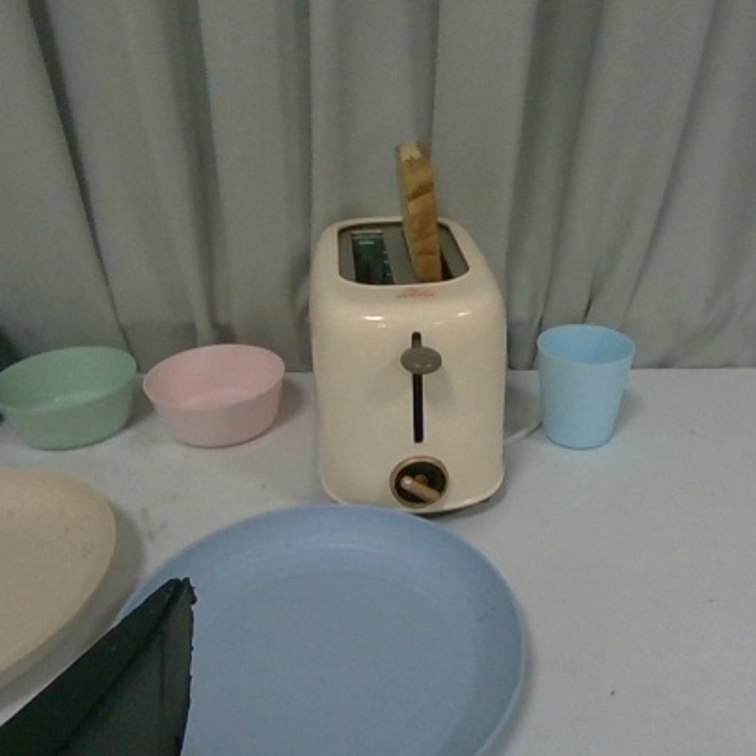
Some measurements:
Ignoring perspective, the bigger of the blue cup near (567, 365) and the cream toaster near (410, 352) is the cream toaster.
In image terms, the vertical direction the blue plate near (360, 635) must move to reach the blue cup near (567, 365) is up.
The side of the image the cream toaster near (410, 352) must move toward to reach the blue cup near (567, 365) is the right.
